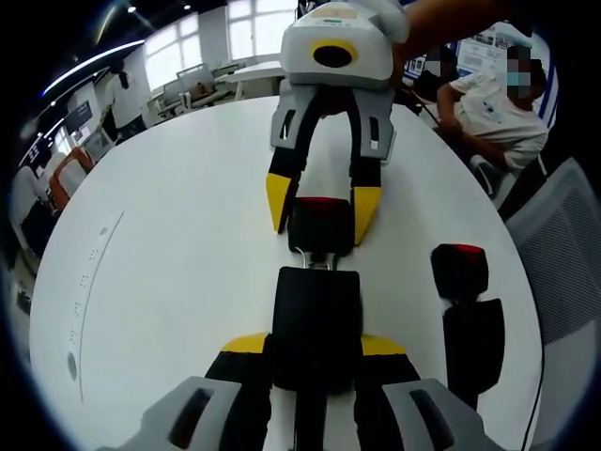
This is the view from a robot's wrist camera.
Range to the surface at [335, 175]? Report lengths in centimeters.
22 centimeters
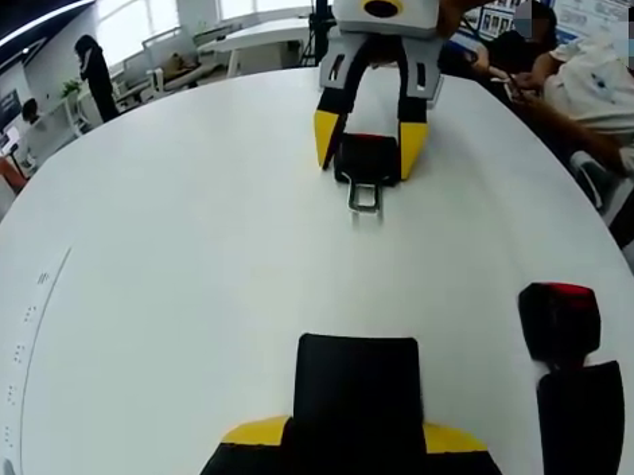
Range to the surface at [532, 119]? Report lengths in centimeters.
66 centimeters
